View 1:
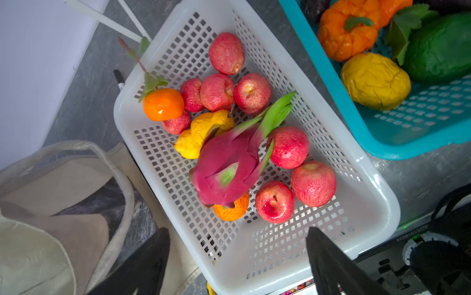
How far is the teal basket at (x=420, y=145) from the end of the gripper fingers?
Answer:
approximately 18.5 cm
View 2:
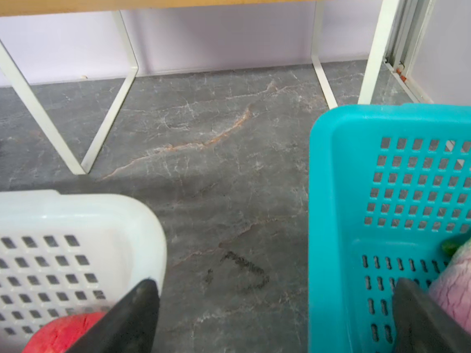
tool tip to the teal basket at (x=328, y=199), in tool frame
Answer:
right: 2.8 cm, up: 0.2 cm, forward: 4.6 cm
